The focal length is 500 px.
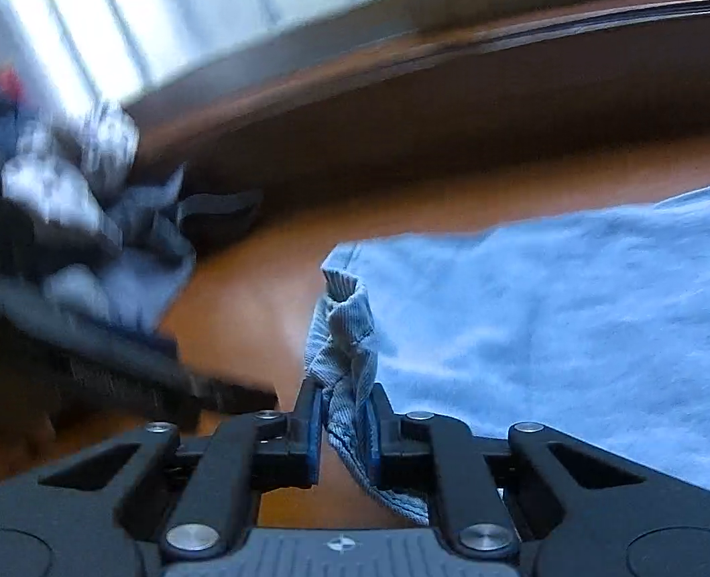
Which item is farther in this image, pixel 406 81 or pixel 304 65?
pixel 304 65

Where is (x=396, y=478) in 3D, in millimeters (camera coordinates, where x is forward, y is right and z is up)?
(94, 8, -38)

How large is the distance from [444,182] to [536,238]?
0.367ft

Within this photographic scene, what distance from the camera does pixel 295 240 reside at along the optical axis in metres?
0.370

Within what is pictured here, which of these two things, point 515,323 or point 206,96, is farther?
point 206,96

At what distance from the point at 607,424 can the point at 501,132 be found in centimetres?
21.9

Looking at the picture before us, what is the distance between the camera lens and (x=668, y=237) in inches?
8.44

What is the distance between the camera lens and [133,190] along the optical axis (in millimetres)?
411

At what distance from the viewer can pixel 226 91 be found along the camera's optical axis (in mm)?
486

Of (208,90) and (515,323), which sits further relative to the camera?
(208,90)

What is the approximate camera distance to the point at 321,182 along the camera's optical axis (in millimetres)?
367

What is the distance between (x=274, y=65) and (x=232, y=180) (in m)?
0.157

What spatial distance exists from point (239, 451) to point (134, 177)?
396 millimetres

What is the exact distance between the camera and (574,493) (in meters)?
0.065

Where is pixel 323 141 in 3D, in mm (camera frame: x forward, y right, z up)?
(350, -23, 105)

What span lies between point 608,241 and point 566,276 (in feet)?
0.108

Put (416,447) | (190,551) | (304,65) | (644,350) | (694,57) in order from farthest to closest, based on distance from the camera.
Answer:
(304,65) → (694,57) → (644,350) → (416,447) → (190,551)

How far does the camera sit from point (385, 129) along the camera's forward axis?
1.095 ft

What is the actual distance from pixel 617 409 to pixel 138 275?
349mm

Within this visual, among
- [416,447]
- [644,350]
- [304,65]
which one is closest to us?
[416,447]

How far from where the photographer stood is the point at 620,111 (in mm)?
284

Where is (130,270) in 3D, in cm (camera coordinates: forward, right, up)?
(37.6, -18.1, 1.5)

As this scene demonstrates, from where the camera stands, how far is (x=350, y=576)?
0.051 meters
